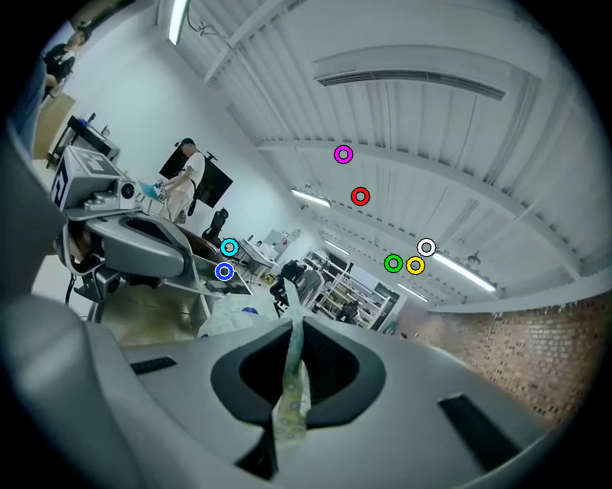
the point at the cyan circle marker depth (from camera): 11.1 ft
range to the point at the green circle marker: 11.4 ft
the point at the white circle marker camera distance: 7.0 ft
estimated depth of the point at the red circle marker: 8.0 ft
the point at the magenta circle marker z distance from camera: 5.2 ft
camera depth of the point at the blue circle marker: 1.8 ft
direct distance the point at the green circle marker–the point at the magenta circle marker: 10.2 ft
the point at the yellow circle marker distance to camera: 10.2 ft
